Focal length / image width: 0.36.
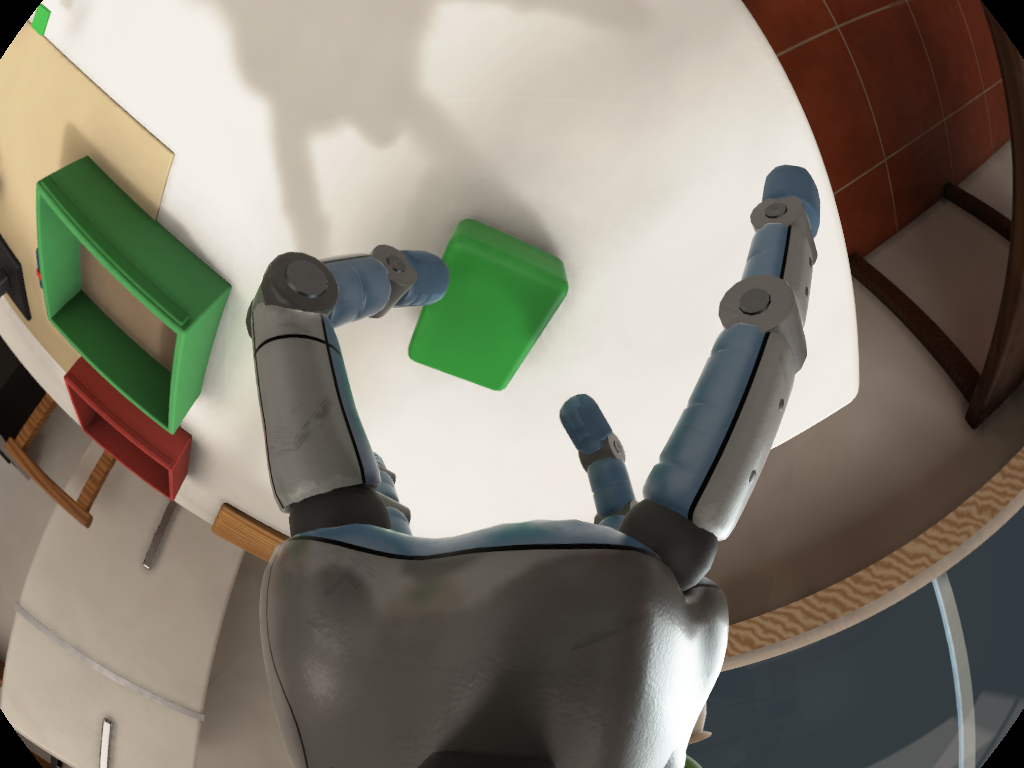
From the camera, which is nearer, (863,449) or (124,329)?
(124,329)

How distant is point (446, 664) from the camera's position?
2.5cm

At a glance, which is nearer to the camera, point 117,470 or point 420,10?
point 420,10

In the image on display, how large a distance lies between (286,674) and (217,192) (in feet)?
0.637

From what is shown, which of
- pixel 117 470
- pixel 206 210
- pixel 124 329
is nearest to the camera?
pixel 206 210

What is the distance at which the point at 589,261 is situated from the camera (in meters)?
0.148

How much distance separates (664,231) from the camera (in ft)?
0.445

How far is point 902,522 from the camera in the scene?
43.2 cm

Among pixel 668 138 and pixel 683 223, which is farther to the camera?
pixel 683 223

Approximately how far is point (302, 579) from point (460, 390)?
17.3 cm

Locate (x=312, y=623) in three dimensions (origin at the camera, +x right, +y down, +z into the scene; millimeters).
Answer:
(-21, 26, 29)

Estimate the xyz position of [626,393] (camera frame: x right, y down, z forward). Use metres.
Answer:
(0.065, 0.005, 0.201)

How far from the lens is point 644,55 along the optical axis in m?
0.087

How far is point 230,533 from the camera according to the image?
422 millimetres

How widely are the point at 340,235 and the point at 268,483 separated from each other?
291 mm

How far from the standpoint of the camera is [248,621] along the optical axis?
1383 mm

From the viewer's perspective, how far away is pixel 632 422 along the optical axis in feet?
0.715

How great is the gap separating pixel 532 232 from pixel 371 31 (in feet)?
0.350

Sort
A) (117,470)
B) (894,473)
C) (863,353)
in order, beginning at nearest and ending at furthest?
1. (894,473)
2. (863,353)
3. (117,470)

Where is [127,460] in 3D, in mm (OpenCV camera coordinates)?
(-460, 92, 255)

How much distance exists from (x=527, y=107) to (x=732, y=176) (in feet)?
0.285

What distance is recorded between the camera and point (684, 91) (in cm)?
9.4

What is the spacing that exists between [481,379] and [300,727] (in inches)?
5.58
